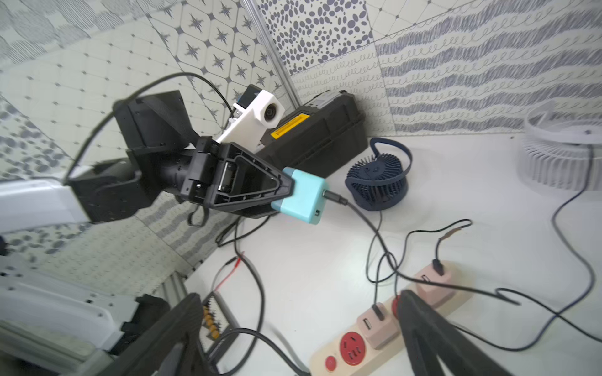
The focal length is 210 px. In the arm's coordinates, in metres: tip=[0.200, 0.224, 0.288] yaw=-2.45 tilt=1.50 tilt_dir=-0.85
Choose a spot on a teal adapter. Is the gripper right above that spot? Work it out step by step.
Teal adapter: at (302, 205)
Spot straight below the gripper: below the picture
Gap right in the picture ~ -0.007 m
Gap up in the picture ~ 0.097 m
Picture right, in the arm's axes = (cos(yaw), sin(yaw)) = (cos(-2.45), sin(-2.45)) = (-0.770, -0.638)
Picture up, in the arm's axes = (-sin(yaw), cos(yaw)) = (0.638, -0.770)
Move = gap right * picture right + gap up * picture up = -0.007 * (-0.770, -0.638) + 0.097 * (0.638, -0.770) = (0.067, -0.070) m
Target = tip + move = (0.200, 0.224) + (0.067, -0.070) = (0.267, 0.154) m
Distance to move = sqrt(0.067**2 + (-0.070)**2) = 0.097 m
Lined up (within 0.02 m)? 0.097 >= 0.02, so no
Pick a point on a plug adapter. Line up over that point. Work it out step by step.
Plug adapter: at (379, 331)
Spot straight below the gripper: below the picture
Gap right in the picture ~ 0.008 m
Gap up in the picture ~ 0.094 m
Picture right, in the arm's axes = (cos(yaw), sin(yaw)) = (cos(-2.45), sin(-2.45)) = (-0.770, -0.638)
Picture up, in the arm's axes = (-sin(yaw), cos(yaw)) = (0.638, -0.770)
Move = gap right * picture right + gap up * picture up = 0.008 * (-0.770, -0.638) + 0.094 * (0.638, -0.770) = (0.054, -0.077) m
Target = tip + move = (0.200, 0.224) + (0.054, -0.077) = (0.254, 0.147) m
Distance to move = sqrt(0.054**2 + (-0.077)**2) = 0.094 m
Lined up to begin with (within 0.02 m)? 0.094 >= 0.02, so no
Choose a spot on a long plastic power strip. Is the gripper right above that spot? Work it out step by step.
Long plastic power strip: at (377, 357)
Spot straight below the gripper: below the picture
Gap right in the picture ~ -0.007 m
Gap up in the picture ~ 0.077 m
Picture right, in the arm's axes = (cos(yaw), sin(yaw)) = (cos(-2.45), sin(-2.45)) = (-0.770, -0.638)
Picture up, in the arm's axes = (-sin(yaw), cos(yaw)) = (0.638, -0.770)
Move = gap right * picture right + gap up * picture up = -0.007 * (-0.770, -0.638) + 0.077 * (0.638, -0.770) = (0.055, -0.055) m
Target = tip + move = (0.200, 0.224) + (0.055, -0.055) = (0.255, 0.169) m
Distance to move = sqrt(0.055**2 + (-0.055)**2) = 0.078 m
Lined up (within 0.02 m)? 0.078 >= 0.02, so no
